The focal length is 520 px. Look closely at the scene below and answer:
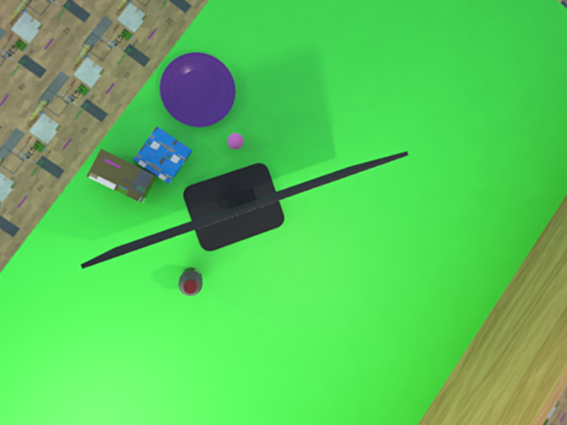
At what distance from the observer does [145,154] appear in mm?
1209

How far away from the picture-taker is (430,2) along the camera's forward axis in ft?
4.473

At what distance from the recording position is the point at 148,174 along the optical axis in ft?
3.841

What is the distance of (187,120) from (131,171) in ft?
0.627

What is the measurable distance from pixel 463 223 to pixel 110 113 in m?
1.441

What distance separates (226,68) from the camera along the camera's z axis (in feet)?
4.132

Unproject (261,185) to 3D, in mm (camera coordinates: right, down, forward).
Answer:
(-56, -66, 1284)

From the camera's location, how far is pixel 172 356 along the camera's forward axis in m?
1.263

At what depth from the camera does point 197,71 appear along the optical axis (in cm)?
126.1

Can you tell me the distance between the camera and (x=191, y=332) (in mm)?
1270

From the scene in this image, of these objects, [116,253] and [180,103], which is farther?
[180,103]

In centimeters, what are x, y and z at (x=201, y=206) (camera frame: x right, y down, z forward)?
(-20.0, -1.5, 126.0)

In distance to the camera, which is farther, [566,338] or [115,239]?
[115,239]

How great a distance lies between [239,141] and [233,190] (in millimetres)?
121

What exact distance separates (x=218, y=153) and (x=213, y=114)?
0.317ft

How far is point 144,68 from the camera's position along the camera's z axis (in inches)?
82.97
